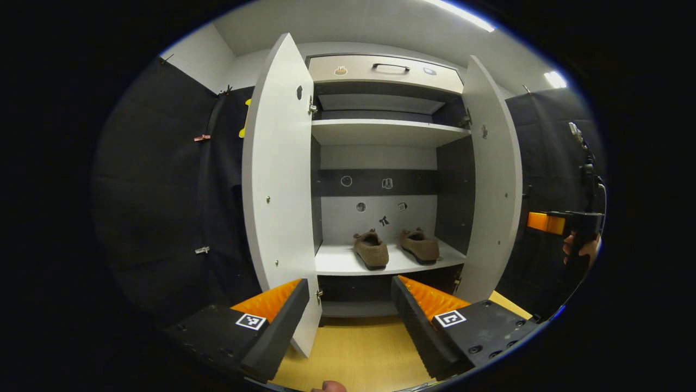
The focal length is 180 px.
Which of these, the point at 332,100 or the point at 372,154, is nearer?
the point at 332,100

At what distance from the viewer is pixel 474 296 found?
315 mm

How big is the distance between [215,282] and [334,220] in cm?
90.9

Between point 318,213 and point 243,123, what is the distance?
2.591ft

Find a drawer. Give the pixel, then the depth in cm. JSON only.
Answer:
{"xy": [383, 70], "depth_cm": 37.2}

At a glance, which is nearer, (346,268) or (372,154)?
(346,268)

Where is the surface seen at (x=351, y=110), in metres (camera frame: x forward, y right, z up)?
(0.651, 0.018, 0.424)

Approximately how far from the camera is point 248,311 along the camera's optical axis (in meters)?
0.07

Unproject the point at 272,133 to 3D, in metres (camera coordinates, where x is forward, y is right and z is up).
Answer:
(0.207, -0.102, 0.102)

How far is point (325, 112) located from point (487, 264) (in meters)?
0.83

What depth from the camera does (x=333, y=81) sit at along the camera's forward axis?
398 millimetres

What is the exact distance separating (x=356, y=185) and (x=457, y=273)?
1.736 feet

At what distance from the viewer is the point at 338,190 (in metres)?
0.69

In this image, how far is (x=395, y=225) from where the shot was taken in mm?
702

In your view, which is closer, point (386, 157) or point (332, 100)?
point (332, 100)

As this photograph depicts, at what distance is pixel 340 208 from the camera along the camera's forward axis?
2.289 feet

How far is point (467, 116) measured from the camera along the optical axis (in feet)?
1.23

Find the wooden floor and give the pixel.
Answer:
(359,353)

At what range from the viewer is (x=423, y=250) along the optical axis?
0.43 m
